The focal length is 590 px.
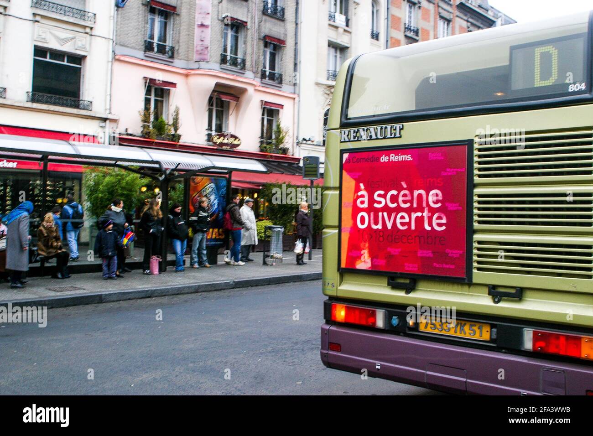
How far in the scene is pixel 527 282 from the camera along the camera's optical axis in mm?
3770

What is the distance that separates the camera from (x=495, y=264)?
3924 millimetres

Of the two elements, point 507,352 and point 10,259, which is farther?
point 10,259

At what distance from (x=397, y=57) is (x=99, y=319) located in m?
6.12

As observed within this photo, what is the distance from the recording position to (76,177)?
13.3 m

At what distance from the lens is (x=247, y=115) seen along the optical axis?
86.6 ft

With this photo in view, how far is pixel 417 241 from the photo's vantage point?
427cm

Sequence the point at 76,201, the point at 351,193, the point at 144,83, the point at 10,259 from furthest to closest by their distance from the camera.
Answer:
1. the point at 144,83
2. the point at 76,201
3. the point at 10,259
4. the point at 351,193

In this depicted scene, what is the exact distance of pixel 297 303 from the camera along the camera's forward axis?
10297 millimetres

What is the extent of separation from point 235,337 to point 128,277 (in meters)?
5.89

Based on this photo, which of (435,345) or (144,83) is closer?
(435,345)

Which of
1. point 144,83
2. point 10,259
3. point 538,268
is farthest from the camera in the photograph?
point 144,83

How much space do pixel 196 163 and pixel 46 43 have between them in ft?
27.2

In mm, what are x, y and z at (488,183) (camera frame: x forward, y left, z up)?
(3963, -1284, 234)

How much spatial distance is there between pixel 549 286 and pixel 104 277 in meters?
10.2

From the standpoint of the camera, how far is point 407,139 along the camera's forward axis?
437cm

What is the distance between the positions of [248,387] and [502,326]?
7.78 ft

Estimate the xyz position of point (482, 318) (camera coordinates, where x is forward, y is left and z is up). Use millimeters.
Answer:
(3945, -1239, -670)

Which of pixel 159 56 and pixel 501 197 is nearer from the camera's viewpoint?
pixel 501 197

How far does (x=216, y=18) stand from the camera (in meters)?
24.3

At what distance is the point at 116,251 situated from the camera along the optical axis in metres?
12.1

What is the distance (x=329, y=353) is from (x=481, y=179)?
1.75 metres

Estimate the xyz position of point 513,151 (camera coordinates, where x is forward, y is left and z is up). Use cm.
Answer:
(387, -142, 44)
